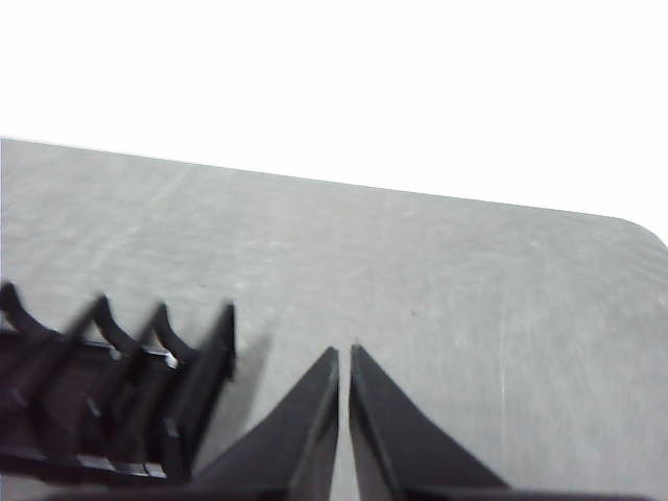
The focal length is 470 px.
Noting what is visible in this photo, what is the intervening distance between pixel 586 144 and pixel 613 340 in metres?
0.311

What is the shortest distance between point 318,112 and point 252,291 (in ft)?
1.040

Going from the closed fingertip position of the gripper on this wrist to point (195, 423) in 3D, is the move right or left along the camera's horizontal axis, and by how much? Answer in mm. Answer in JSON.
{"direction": "left", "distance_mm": 97}

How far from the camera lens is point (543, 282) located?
1.849ft

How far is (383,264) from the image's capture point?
0.562 m

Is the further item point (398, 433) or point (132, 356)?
point (132, 356)

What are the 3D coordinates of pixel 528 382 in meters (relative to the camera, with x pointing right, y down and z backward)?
(0.169, 0.121, -0.428)

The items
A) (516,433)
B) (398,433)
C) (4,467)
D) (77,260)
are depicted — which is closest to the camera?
(398,433)

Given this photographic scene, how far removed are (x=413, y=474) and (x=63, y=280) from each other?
504 millimetres

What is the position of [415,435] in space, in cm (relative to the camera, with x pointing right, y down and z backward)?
(1.2, 3.1, -7.8)

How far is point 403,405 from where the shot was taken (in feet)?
0.293

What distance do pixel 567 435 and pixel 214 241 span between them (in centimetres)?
41.5

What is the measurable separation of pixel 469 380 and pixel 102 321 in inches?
12.20

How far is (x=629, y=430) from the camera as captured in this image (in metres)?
0.395

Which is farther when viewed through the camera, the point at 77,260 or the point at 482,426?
the point at 77,260

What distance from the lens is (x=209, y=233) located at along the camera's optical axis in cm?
57.8

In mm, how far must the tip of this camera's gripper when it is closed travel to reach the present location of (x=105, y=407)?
226

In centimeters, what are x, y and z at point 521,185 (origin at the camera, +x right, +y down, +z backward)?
(27.1, -9.7, -71.5)

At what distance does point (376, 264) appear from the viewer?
561mm

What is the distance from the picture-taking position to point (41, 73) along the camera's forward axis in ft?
2.274

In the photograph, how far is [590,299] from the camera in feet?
1.791

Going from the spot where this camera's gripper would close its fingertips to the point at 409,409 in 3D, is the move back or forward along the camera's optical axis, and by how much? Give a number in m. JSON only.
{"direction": "back", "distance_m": 0.035}

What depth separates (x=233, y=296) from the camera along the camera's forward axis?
485 millimetres

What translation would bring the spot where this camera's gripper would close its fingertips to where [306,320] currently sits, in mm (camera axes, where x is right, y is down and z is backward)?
(-37, 42, -343)

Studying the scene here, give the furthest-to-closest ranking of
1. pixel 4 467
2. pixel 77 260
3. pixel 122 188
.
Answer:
pixel 122 188, pixel 77 260, pixel 4 467

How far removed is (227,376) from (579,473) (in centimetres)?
28.4

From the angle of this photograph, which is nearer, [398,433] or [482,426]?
[398,433]
